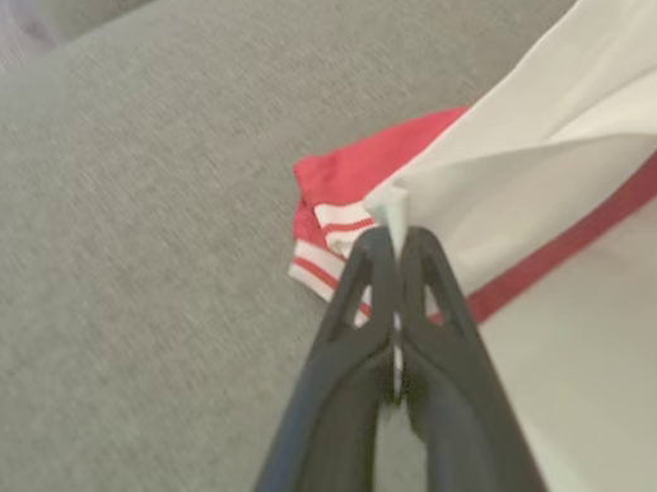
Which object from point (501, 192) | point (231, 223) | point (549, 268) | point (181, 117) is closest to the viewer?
point (501, 192)

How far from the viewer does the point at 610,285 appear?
0.650ft

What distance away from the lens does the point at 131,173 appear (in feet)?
0.820

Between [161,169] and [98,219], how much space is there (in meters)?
0.029

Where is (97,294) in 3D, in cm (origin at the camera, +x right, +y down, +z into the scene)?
(-7.8, 1.6, 22.3)

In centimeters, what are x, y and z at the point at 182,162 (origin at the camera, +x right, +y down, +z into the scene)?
(-5.6, -3.3, 24.8)

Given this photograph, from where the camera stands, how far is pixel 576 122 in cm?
12.4

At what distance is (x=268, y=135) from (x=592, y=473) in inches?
6.50

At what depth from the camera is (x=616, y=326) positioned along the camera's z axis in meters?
0.192

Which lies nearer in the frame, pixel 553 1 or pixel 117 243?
pixel 117 243

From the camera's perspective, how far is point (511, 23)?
0.261 meters

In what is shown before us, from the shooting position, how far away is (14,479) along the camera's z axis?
0.644 feet

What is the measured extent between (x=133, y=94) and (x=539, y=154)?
20.7cm

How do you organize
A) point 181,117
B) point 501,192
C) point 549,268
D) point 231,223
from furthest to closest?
point 181,117
point 231,223
point 549,268
point 501,192

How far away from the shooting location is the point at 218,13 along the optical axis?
308mm

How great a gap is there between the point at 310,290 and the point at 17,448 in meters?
0.100

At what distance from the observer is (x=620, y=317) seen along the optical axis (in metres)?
0.193

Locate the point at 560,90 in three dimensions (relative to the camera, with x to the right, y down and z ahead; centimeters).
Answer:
(5.0, -3.3, 12.7)

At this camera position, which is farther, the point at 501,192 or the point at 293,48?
the point at 293,48

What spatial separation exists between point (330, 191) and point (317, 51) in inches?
3.35

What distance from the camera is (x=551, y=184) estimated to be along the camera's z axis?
0.415 feet

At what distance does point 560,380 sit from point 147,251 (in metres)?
0.147

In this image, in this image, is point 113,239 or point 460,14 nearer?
point 113,239
